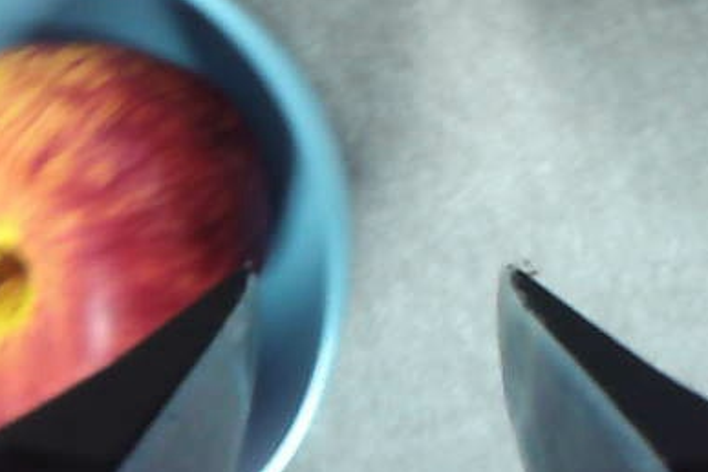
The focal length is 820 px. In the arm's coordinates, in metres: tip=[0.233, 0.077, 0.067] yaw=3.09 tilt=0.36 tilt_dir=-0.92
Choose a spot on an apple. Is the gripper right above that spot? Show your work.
Apple: at (66, 191)
Going straight down, the gripper lands at: (446, 213)
Offset right in the image ≈ -0.055 m
Offset up in the image ≈ 0.014 m
Image right, in the arm's axes = (cos(yaw), sin(yaw)) = (cos(3.09), sin(3.09)) = (-0.999, 0.052)
Image up, in the arm's axes = (-sin(yaw), cos(yaw)) = (-0.052, -0.999)
Move = offset right × image right + offset up × image up = -0.055 × (-0.999, 0.052) + 0.014 × (-0.052, -0.999) = (0.054, -0.017) m
Target = tip + move = (0.233, 0.077) + (0.054, -0.017) = (0.287, 0.060) m
Length of the move = √(0.054² + (-0.017)²) = 0.057 m
Lined up (within 0.02 m)? 0.057 ≥ 0.02, so no
